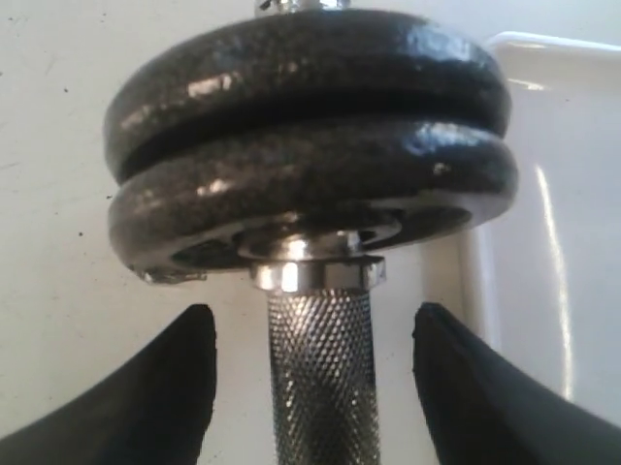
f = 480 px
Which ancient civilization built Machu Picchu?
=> The Inca
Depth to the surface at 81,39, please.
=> 15.5 cm
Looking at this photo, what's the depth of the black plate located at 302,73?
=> 6.7 cm
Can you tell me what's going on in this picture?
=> A dumbbell with dark round weights and a textured metal handle is seen on a white surface between two dark gripper fingers, with a white tray or container at the right.
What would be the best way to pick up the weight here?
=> Grip it firmly by the textured handle.
